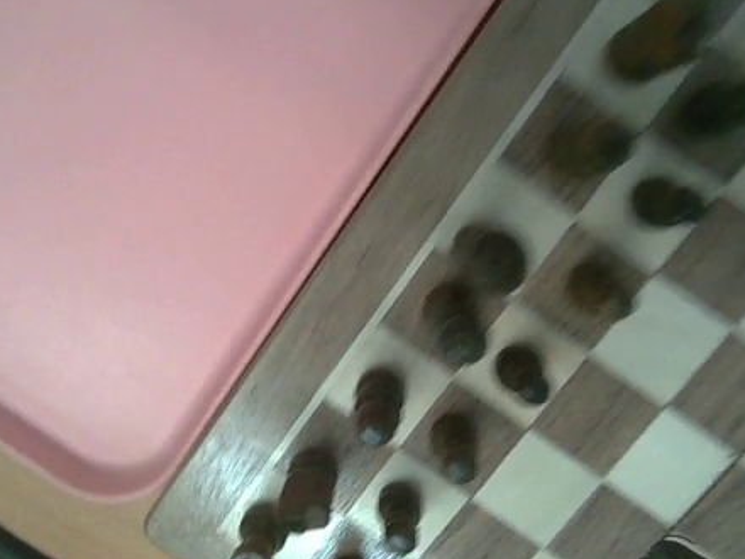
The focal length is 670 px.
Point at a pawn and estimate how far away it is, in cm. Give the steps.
Position in the image: (449, 310)
Edges: (434, 334), (477, 314)
Span in the image = sqrt((477 - 434)^2 + (334 - 314)^2) = 47 px
True span: about 1.2 cm
Depth = focal length * true span / span in the image = 670 * 1.2 / 47 = 17.1 cm
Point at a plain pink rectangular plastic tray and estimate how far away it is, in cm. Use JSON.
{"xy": [71, 153], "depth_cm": 23.6}
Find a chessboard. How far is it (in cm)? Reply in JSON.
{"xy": [693, 415], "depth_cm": 20.9}
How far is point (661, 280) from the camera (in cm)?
20.3
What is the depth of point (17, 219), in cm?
24.3
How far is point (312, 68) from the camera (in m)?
0.222
